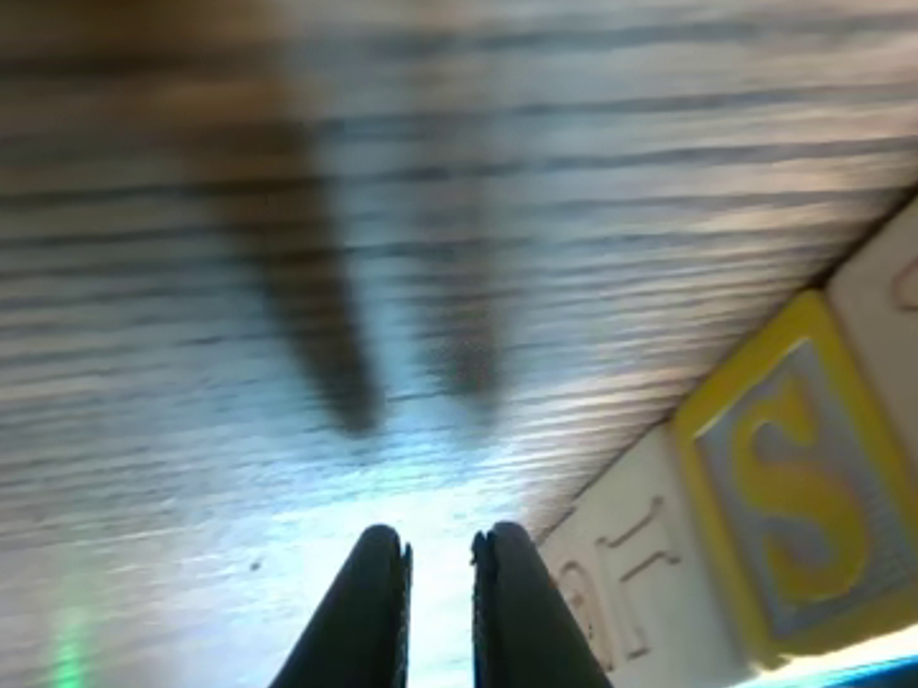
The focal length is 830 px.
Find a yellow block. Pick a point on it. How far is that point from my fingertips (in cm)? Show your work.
Where the fingertips would meet: pixel (421, 567), depth ~ 9.5 cm
Yellow block: pixel (824, 538), depth ~ 7.6 cm
Forward = object depth - fingertip depth = 7.6 - 9.5 = -1.9 cm
Right of the fingertips ~ 3.8 cm
Down from the fingertips ~ -0.9 cm
Distance = sqrt(forward**2 + right**2 + down**2) = sqrt((-1.9)**2 + 3.8**2 + (-0.9)**2) = 4.3 cm
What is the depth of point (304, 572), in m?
0.133
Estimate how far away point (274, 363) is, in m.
0.073
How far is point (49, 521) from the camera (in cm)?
9.6
